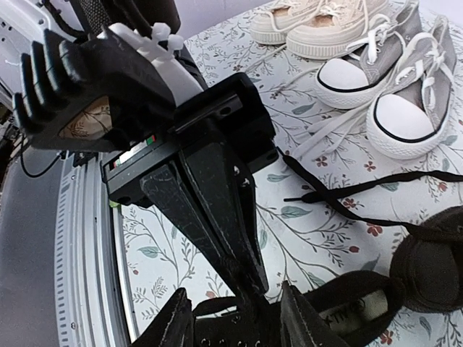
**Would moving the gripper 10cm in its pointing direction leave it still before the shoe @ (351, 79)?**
yes

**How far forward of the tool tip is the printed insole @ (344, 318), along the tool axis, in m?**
roughly 0.032m

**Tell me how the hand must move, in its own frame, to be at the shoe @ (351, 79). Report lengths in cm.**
right by 13.9cm / up by 7.8cm / forward by 21.3cm

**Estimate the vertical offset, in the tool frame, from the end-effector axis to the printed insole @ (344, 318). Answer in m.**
down by 0.087m

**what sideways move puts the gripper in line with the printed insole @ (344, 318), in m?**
right by 0.089m

